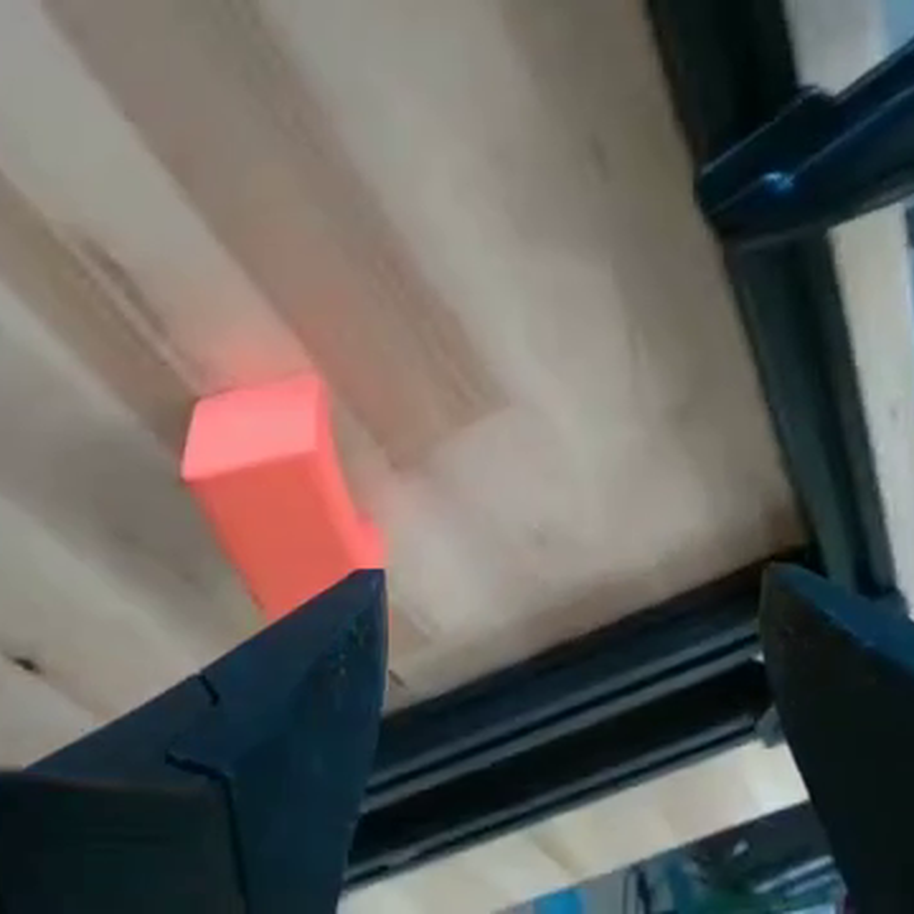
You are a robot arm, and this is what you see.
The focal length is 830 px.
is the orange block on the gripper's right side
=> No.
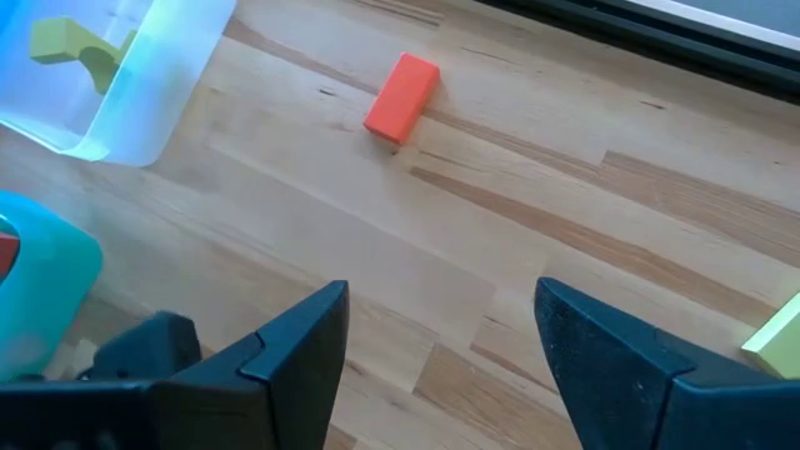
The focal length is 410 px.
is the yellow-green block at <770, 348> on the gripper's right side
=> Yes.
